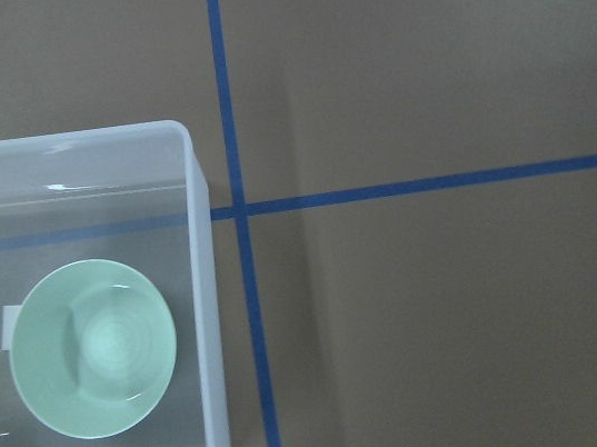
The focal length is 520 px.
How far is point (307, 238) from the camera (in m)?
0.39
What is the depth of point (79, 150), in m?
0.35
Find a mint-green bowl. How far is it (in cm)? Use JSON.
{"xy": [93, 343], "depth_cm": 39.9}
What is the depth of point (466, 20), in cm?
41.4
